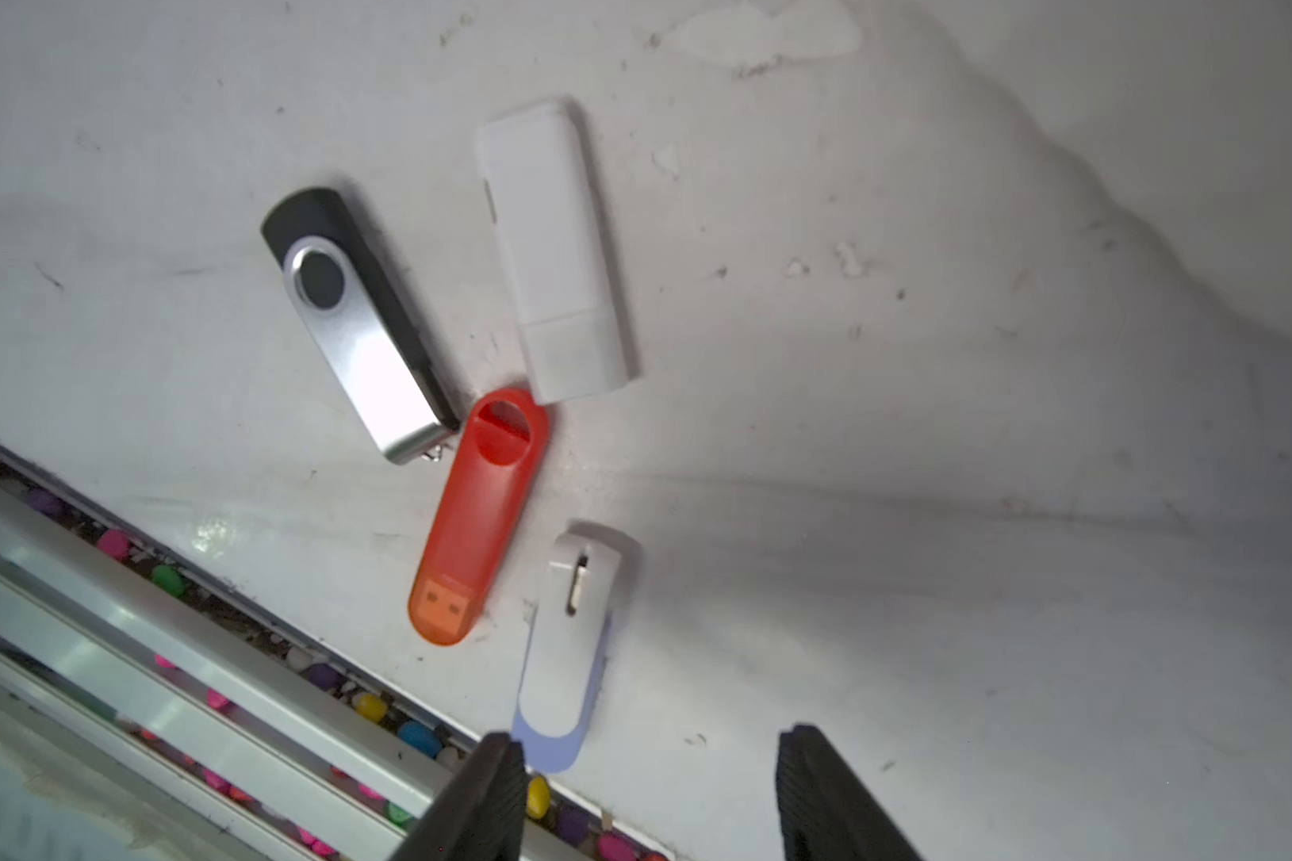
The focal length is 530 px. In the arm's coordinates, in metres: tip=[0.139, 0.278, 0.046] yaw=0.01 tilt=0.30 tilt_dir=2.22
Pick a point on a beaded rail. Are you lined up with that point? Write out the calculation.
Beaded rail: at (139, 565)
Where the gripper would land: (677, 646)
Offset right in the image ~ -0.181 m
Offset up in the image ~ -0.003 m
Image right, in the arm's axes = (cos(yaw), sin(yaw)) = (cos(0.01), sin(0.01)) = (1.000, 0.010)
Image up, in the arm's axes = (-sin(yaw), cos(yaw)) = (-0.010, 1.000)
Move = offset right * image right + offset up * image up = -0.181 * (1.000, 0.010) + (-0.003) * (-0.010, 1.000) = (-0.181, -0.005) m
Target = tip + move = (0.139, 0.278) + (-0.181, -0.005) = (-0.042, 0.273) m
Length of the move = sqrt((-0.181)**2 + (-0.005)**2) = 0.181 m
Lined up (within 0.02 m)? 0.181 >= 0.02, so no
